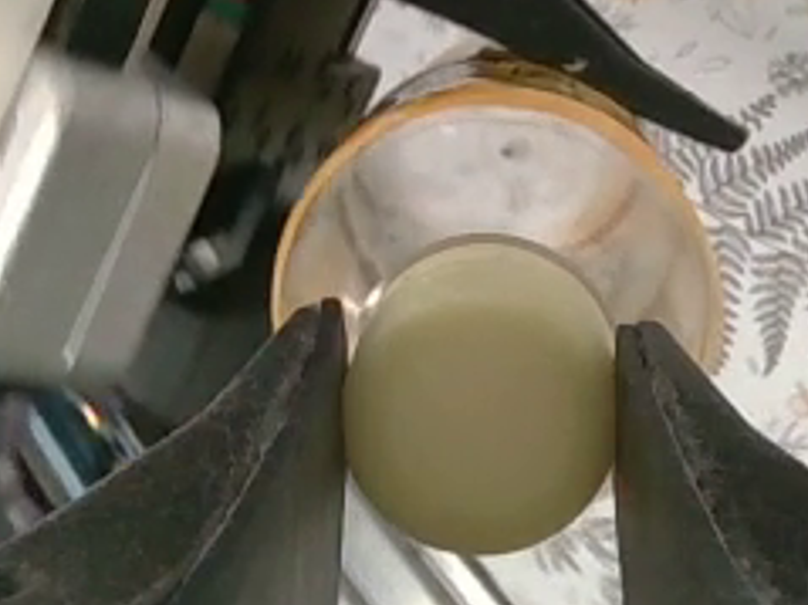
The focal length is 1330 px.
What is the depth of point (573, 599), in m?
0.479
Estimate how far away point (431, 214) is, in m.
0.170
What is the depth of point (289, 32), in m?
0.226
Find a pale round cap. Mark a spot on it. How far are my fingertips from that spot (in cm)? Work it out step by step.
Where the fingertips would meet: at (484, 338), depth ~ 14.9 cm
Pale round cap: at (481, 366), depth ~ 13.9 cm
Ahead = object depth - fingertip depth = 13.9 - 14.9 = -1.0 cm
Right of the fingertips ~ 0.0 cm
Down from the fingertips ~ 0.2 cm
Total distance = sqrt(ahead**2 + right**2 + down**2) = sqrt((-1.0)**2 + 0.0**2 + 0.2**2) = 1.0 cm
